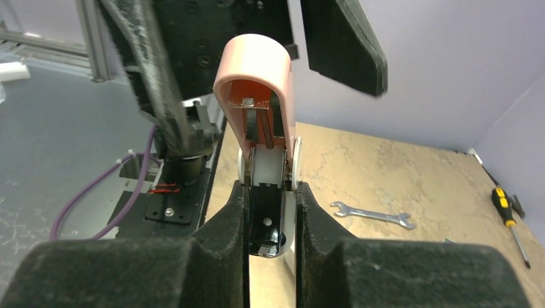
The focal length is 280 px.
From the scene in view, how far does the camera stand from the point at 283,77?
8.3 centimetres

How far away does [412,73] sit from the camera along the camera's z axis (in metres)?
0.677

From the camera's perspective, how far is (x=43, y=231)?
0.378 meters

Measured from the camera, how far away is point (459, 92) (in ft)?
2.332

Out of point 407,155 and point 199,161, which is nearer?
point 199,161

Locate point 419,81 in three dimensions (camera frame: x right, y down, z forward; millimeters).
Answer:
(353, -192, 691)

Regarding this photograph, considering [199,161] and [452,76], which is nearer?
[199,161]

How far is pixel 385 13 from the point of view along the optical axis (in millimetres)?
583

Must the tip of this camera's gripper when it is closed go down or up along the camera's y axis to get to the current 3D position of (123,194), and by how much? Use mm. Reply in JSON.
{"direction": "down", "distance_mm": 42}

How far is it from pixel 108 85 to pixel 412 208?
2.400 ft

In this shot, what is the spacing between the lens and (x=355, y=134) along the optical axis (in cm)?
73.6

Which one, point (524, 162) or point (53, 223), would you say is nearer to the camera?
point (53, 223)

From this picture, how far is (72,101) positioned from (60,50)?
216 millimetres

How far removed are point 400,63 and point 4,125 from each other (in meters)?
0.814

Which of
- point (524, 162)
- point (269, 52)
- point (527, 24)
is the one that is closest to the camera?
point (269, 52)

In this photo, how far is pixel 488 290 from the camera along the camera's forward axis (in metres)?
0.031

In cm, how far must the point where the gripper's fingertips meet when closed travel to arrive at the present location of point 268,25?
9.7

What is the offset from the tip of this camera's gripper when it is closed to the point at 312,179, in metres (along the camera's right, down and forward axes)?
(0.074, 0.029, 0.427)

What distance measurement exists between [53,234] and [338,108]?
63.9 centimetres

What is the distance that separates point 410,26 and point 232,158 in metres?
0.479

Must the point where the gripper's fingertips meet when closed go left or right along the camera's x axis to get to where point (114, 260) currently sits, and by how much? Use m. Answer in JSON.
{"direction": "left", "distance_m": 0.018}

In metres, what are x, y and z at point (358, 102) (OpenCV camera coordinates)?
(0.213, -0.146, 0.733)

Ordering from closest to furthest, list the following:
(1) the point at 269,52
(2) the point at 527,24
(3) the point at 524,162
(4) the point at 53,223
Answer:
(1) the point at 269,52
(4) the point at 53,223
(2) the point at 527,24
(3) the point at 524,162

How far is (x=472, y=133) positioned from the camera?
2.636 ft

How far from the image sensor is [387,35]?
2.020ft

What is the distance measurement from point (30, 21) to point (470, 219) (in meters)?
1.106

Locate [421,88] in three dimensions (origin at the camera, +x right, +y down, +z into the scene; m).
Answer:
(0.366, -0.179, 0.704)
